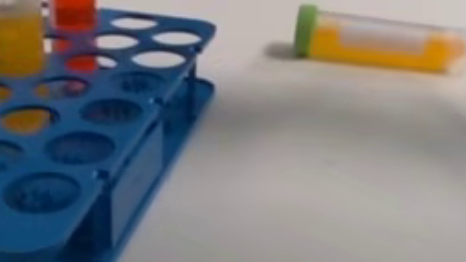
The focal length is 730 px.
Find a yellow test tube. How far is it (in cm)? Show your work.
Location: (336, 37)
Endpoints: (378, 67), (385, 20)
Apparent size = sqrt((385 - 378)**2 + (67 - 20)**2) = 48 px
Actual size ~ 3.2 cm
Distance = focal length * actual size / apparent size = 730 * 3.2 / 48 = 48.7 cm
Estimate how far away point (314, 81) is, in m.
0.468
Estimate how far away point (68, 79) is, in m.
0.351
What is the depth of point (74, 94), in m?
0.349
